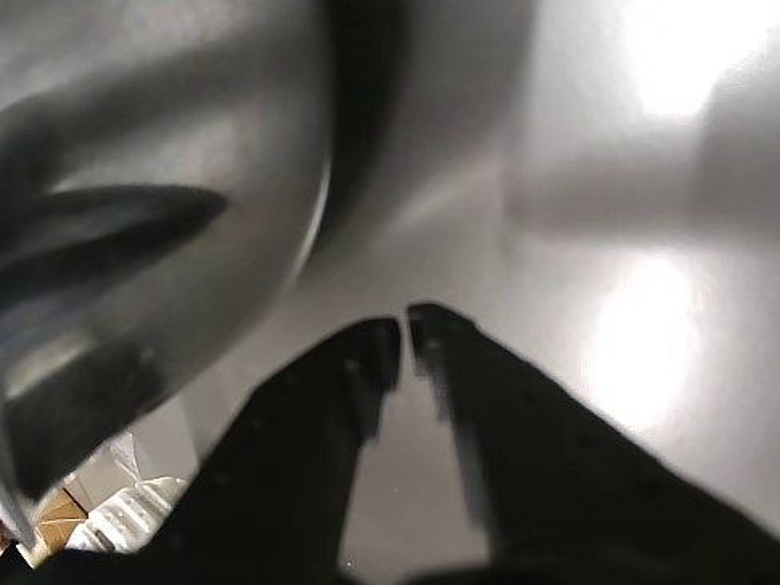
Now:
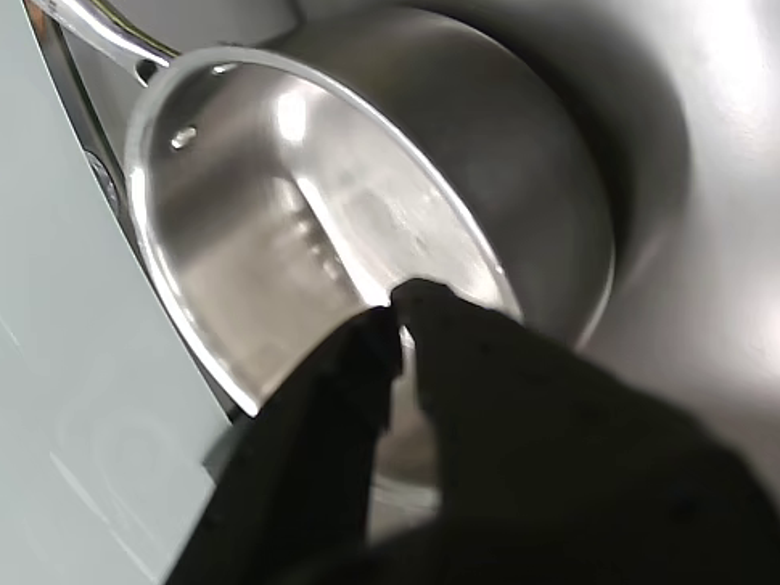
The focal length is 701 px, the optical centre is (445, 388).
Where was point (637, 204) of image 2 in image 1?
[393, 110]
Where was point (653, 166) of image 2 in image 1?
[438, 43]
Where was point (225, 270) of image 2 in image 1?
out of view
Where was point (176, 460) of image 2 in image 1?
out of view
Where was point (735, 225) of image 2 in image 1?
[570, 203]
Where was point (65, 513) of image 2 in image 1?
out of view
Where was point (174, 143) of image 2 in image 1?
out of view
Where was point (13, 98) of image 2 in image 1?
out of view
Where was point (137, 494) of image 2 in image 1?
out of view
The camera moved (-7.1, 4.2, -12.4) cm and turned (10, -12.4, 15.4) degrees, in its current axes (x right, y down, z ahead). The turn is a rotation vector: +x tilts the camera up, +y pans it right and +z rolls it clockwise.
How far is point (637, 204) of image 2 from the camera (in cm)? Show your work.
Same point in image 1: (393, 110)
Lens distortion: too large to triangulate
Depth ≈ 26.6 cm
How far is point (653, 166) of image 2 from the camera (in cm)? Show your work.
Same point in image 1: (438, 43)
Lens distortion: too large to triangulate
Depth ≈ 24.9 cm
